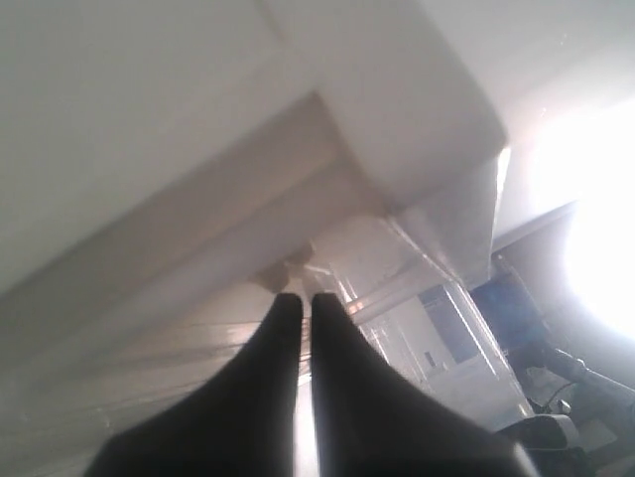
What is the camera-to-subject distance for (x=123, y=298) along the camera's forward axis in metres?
0.088

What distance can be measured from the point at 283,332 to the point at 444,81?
0.054m

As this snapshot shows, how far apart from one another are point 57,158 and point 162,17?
3.1 cm

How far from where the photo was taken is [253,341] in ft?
0.289

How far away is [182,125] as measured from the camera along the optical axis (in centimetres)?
8.2

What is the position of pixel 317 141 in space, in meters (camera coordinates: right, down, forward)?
(0.000, -0.012, 0.076)

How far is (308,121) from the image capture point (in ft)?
0.249

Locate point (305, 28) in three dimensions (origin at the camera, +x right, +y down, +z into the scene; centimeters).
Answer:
(-0.2, -2.9, 7.5)

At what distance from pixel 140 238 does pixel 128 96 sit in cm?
2.5

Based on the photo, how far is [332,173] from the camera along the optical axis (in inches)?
3.03

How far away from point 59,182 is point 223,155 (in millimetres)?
32

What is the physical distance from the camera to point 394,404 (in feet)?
0.225

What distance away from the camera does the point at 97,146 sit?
86 millimetres

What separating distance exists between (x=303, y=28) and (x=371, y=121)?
19 millimetres

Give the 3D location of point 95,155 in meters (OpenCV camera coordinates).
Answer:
(-0.039, -0.011, 0.086)

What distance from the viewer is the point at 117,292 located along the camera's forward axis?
8.8 centimetres

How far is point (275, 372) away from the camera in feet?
0.267
